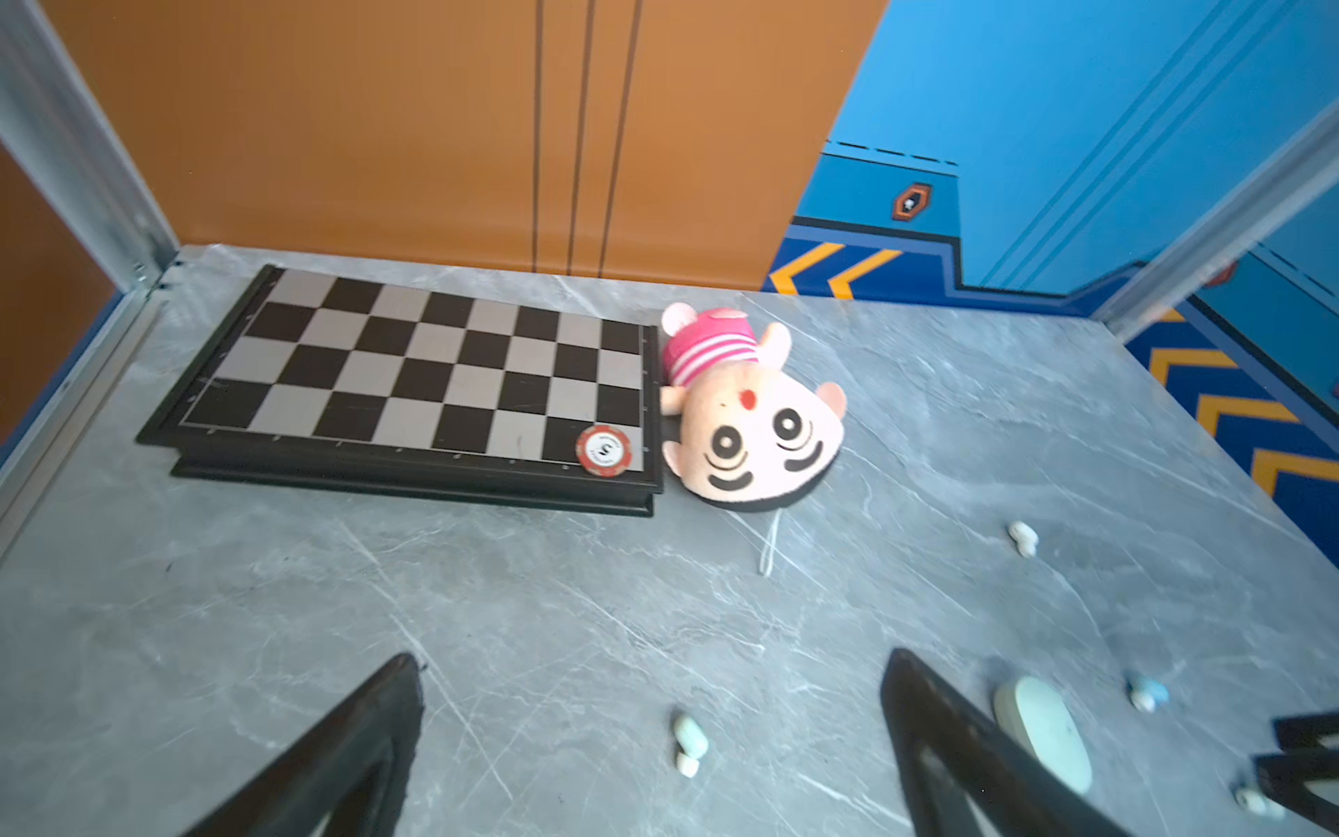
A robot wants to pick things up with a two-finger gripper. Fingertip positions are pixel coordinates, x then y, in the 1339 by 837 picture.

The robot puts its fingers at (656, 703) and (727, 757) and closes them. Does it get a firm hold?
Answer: Yes

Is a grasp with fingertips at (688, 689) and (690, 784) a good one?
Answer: No

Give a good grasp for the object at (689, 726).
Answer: [[645, 718], [728, 767]]

